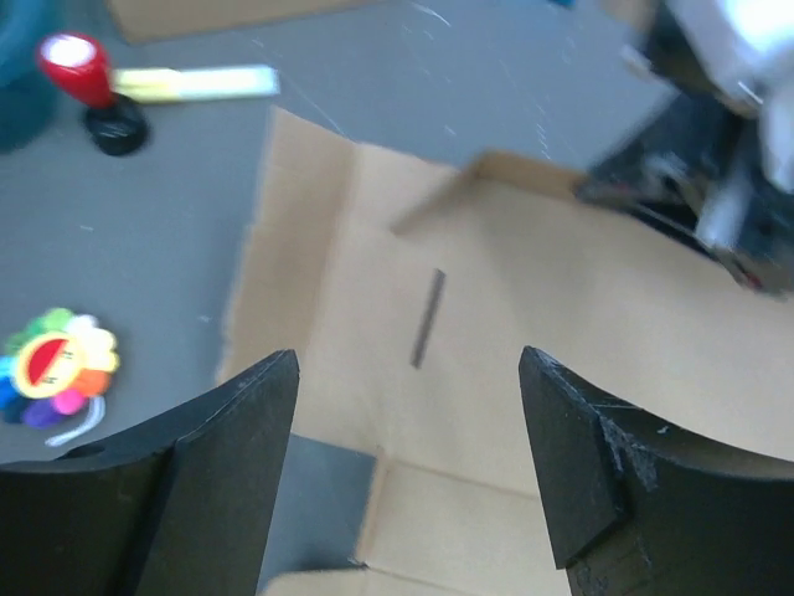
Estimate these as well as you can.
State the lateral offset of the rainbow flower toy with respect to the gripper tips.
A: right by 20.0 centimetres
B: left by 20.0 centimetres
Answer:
B: left by 20.0 centimetres
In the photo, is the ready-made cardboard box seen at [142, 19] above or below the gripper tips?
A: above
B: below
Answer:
A: above
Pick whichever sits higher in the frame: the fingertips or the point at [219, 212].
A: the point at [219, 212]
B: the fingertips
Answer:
A: the point at [219, 212]
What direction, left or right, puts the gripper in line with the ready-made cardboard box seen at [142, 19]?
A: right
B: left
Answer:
B: left
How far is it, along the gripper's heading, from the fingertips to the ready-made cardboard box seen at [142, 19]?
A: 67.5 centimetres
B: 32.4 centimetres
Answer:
B: 32.4 centimetres
